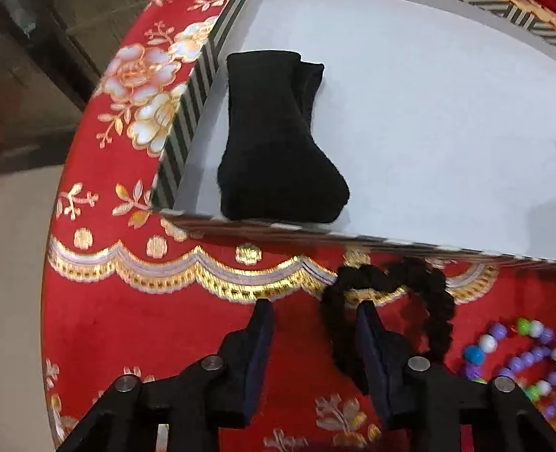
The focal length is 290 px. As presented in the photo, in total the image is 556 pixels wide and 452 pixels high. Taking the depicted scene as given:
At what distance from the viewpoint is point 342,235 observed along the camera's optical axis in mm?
101

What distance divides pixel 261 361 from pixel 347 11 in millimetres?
235

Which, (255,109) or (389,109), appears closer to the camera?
(255,109)

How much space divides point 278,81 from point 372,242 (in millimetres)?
85

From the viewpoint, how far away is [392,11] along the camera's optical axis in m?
0.176

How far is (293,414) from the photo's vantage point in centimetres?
11.9

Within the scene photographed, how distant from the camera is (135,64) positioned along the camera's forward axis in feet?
0.567

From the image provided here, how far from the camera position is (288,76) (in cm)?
12.9

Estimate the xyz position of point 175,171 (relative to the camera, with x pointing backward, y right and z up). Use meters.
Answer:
(-0.126, -0.047, 0.025)

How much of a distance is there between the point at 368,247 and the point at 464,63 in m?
0.168

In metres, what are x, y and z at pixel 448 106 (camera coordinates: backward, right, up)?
(-0.150, 0.103, 0.077)

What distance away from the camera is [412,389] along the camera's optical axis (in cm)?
6.4

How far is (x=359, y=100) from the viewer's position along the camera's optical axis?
6.08 inches

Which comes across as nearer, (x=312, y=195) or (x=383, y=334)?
(x=383, y=334)

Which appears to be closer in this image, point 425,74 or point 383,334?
point 383,334

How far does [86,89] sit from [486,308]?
132.1 centimetres

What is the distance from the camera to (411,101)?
0.499 feet

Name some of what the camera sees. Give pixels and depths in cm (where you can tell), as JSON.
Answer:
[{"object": "black bead bracelet", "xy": [436, 295]}, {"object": "striped-rim tray", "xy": [203, 71], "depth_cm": 13.5}, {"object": "coloured bead bracelet", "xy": [527, 357]}]
